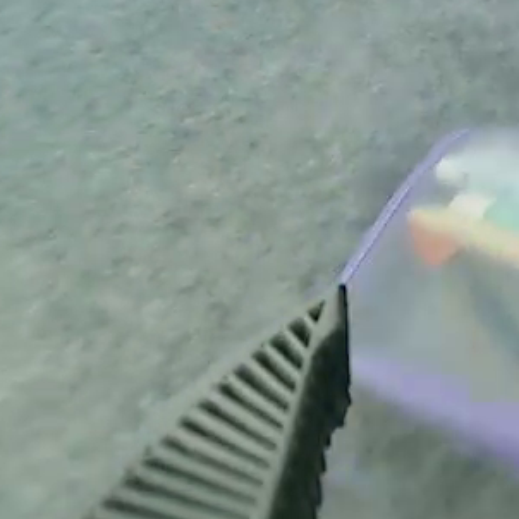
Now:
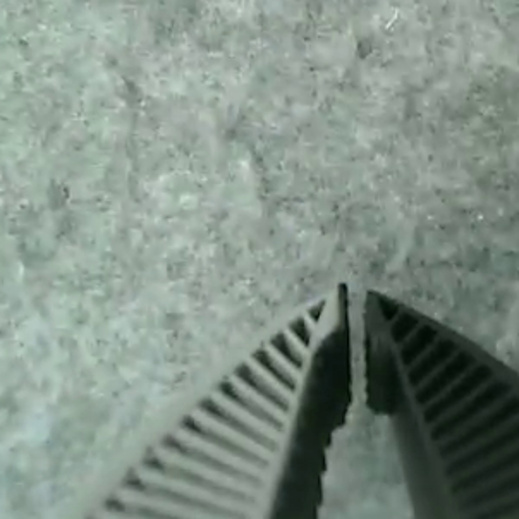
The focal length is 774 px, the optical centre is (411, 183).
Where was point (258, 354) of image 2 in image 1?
on the gripper
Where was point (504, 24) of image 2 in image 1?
hidden
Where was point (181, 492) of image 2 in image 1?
on the gripper
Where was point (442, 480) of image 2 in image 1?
on the gripper
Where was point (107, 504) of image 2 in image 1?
on the gripper
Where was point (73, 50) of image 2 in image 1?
out of view
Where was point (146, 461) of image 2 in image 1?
on the gripper
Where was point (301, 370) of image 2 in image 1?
on the gripper
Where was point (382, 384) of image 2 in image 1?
on the gripper
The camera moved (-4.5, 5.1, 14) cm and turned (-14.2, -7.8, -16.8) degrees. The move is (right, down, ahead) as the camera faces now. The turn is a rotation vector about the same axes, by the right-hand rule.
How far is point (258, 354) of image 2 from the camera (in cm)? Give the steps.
In image 1: it moves with the camera, so can't triangulate
Depth ≈ 11.1 cm
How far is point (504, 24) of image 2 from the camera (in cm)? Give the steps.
In image 1: hidden, so can't triangulate
Depth ≈ 17.0 cm
